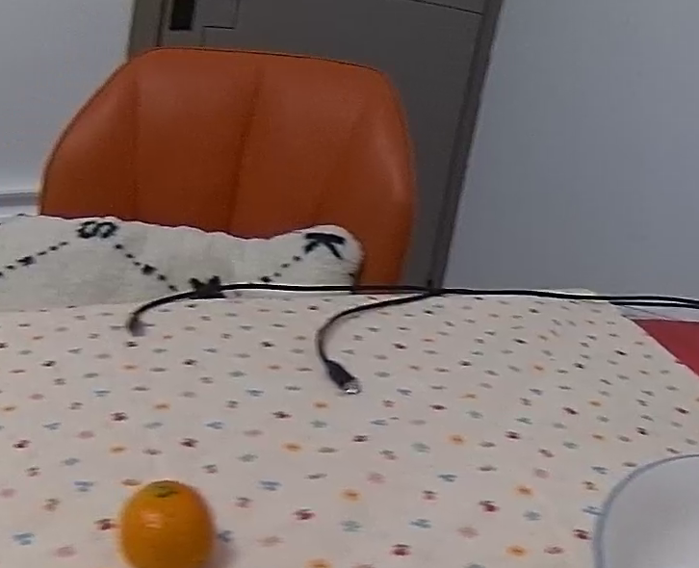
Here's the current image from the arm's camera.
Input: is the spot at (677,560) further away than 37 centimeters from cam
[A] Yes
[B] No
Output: [B]
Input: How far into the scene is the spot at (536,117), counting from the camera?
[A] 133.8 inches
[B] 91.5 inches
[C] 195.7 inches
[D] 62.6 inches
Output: [D]
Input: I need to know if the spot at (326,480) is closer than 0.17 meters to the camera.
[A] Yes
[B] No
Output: [B]
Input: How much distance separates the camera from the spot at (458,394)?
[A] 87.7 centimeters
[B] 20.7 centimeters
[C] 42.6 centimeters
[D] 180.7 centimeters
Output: [C]
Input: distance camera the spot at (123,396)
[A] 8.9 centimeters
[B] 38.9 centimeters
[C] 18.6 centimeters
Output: [B]
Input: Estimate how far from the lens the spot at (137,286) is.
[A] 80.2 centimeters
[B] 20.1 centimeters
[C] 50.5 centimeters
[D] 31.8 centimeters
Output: [A]
